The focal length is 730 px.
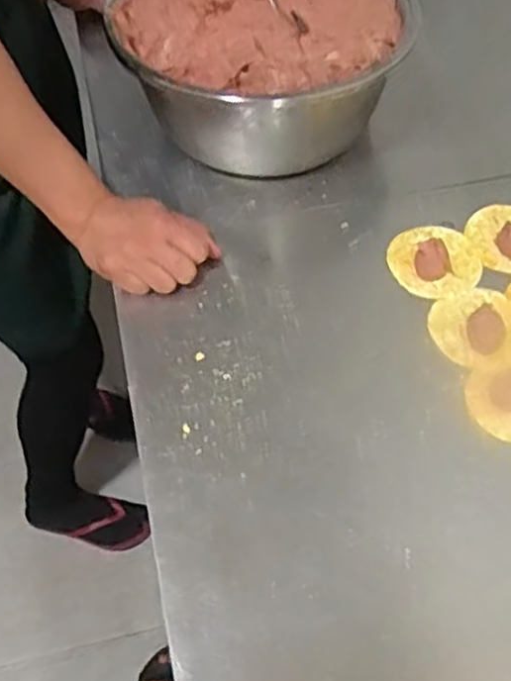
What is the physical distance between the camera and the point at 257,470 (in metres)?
0.55

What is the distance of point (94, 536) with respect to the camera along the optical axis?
4.283ft

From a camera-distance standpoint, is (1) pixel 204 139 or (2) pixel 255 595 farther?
(1) pixel 204 139

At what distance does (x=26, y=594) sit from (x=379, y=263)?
914mm

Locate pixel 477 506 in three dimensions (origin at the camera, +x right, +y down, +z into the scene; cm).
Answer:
(16.2, 12.1, 51.6)

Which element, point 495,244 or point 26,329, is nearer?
point 495,244

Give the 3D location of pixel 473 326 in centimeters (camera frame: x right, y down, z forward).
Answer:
(18.4, -1.2, 60.7)

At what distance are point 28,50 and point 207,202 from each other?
510 millimetres

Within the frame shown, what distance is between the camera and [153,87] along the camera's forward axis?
0.66 meters

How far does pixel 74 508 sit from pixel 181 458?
32.28 inches

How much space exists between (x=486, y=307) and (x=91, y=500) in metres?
0.91

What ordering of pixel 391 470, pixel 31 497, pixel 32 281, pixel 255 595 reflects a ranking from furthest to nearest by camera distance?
pixel 31 497 → pixel 32 281 → pixel 391 470 → pixel 255 595

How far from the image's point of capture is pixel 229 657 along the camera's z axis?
46.2cm

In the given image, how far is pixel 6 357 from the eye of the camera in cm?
153.2

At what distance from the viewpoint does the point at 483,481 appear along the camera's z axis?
1.733 ft

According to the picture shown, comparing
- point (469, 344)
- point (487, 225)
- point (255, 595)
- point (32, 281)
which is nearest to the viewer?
point (255, 595)

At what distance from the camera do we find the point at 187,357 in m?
0.60

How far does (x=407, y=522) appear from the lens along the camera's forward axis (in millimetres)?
514

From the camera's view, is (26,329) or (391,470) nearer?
(391,470)

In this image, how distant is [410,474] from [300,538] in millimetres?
97

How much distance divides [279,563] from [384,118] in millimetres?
511

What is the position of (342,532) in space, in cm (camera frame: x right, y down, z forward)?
(6.3, 13.9, 51.5)

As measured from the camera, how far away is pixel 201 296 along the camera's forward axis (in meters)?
0.64
